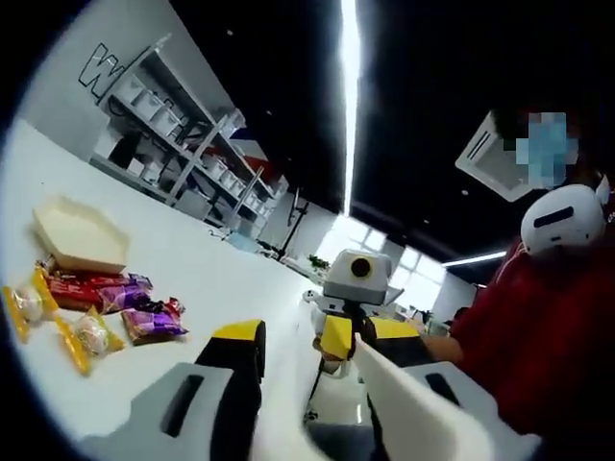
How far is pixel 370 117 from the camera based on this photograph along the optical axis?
2.16m

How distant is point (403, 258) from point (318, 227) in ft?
8.42

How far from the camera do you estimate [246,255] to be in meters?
1.18

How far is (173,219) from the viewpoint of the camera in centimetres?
82.4

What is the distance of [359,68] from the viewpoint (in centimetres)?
151.8

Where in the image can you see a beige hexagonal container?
(79, 233)

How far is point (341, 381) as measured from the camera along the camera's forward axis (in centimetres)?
28.2

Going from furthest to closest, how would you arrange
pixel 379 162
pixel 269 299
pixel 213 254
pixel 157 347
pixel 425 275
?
pixel 425 275 → pixel 379 162 → pixel 213 254 → pixel 269 299 → pixel 157 347

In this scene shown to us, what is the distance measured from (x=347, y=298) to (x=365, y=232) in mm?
5597

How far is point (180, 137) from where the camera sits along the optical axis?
88.75 inches

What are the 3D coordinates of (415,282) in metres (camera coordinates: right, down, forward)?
(2.818, 1.394, 4.875)

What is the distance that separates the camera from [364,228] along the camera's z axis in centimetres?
566.8

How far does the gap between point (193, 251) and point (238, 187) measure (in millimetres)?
2992

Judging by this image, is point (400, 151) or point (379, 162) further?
point (379, 162)

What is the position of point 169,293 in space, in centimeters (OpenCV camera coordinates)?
(-23.6, 10.3, 26.5)

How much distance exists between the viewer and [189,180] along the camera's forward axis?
2.79 m

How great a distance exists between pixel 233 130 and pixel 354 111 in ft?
5.67

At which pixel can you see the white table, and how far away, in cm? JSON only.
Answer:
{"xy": [192, 259], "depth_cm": 50.3}

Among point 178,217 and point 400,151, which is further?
point 400,151
